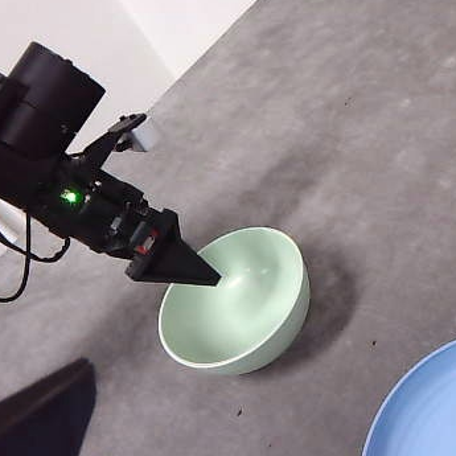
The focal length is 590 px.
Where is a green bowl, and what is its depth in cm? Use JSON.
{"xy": [230, 327], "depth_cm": 52.6}
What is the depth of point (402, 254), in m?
0.511
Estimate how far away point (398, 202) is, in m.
0.551
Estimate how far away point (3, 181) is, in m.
0.415
